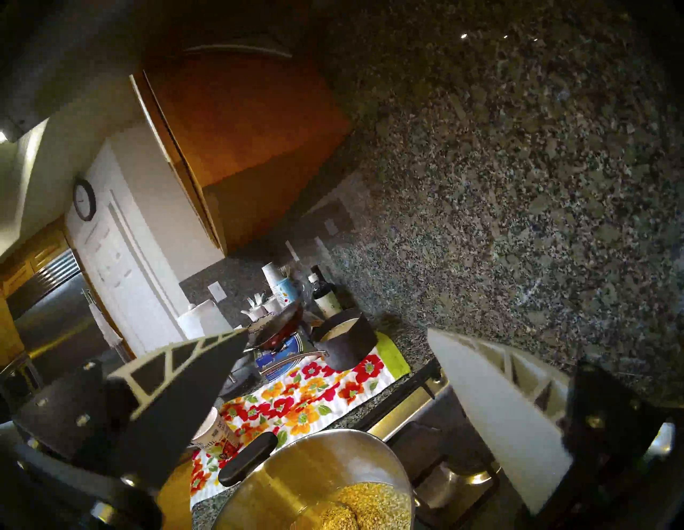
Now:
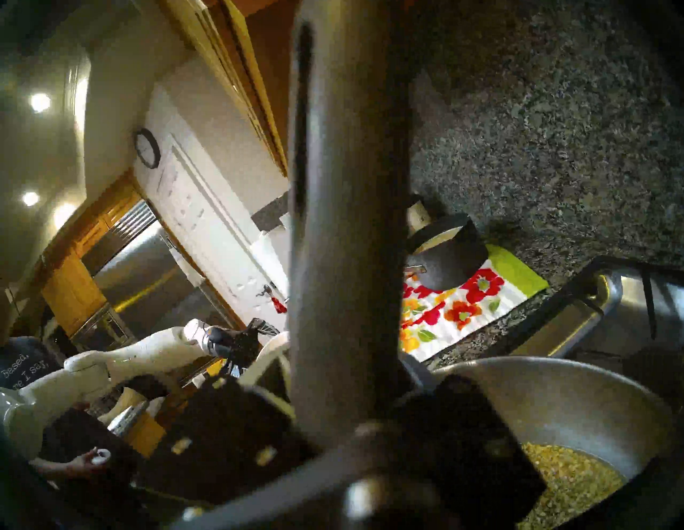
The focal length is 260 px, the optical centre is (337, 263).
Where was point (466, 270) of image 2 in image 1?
[357, 356]
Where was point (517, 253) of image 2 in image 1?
[397, 342]
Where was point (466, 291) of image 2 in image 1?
[356, 373]
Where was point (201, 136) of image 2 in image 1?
[139, 199]
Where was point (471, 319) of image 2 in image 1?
[356, 396]
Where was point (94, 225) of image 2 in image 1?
[21, 267]
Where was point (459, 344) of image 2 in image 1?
[346, 416]
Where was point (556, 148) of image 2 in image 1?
[416, 274]
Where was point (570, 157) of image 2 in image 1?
[425, 281]
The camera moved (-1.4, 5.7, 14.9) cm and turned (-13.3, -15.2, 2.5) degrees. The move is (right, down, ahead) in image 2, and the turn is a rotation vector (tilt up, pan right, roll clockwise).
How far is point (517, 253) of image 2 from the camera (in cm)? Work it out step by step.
Match in image 1: (397, 342)
Lens distortion: too large to triangulate
Depth ≈ 44.5 cm
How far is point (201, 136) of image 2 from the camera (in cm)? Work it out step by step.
Match in image 1: (139, 199)
Lens distortion: too large to triangulate
Depth ≈ 141.2 cm
